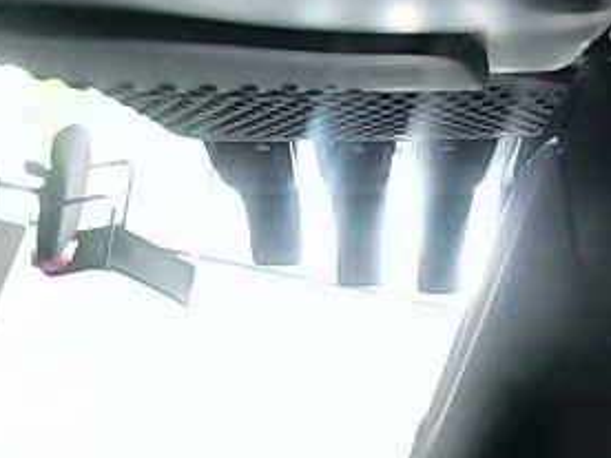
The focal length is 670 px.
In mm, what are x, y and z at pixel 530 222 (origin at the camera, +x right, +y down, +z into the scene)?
(20, -1, 56)

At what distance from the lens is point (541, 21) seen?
0.170 ft

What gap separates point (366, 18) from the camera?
0.054m

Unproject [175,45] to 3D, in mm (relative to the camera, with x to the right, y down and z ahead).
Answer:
(-11, -16, 61)

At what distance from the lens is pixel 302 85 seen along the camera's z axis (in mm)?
69

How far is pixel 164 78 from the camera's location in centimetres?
6.9

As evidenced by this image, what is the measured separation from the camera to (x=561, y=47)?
5.7 cm

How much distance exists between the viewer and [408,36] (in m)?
0.056

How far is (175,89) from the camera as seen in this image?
0.073 metres

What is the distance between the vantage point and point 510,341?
5.8 cm

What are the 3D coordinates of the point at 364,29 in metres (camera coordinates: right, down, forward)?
(0.005, -0.016, 0.056)

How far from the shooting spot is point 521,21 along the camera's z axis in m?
0.052
